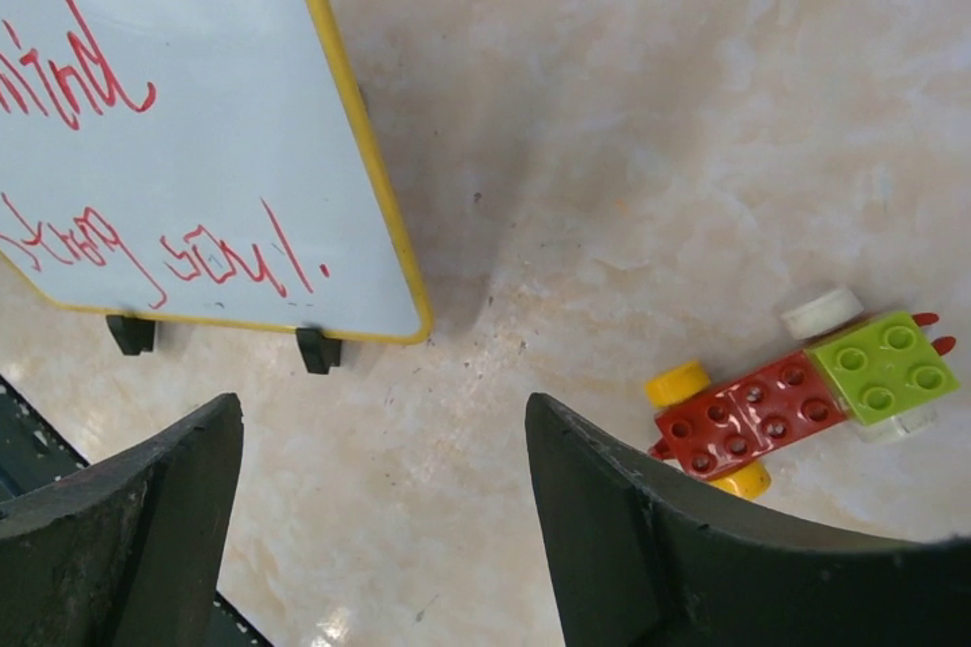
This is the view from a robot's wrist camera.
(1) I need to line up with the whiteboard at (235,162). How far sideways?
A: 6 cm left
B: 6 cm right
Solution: A
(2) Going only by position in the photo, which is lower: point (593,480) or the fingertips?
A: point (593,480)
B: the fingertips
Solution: A
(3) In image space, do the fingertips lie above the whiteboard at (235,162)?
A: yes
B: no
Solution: B
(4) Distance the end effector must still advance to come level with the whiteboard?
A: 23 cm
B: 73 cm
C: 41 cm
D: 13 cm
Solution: D
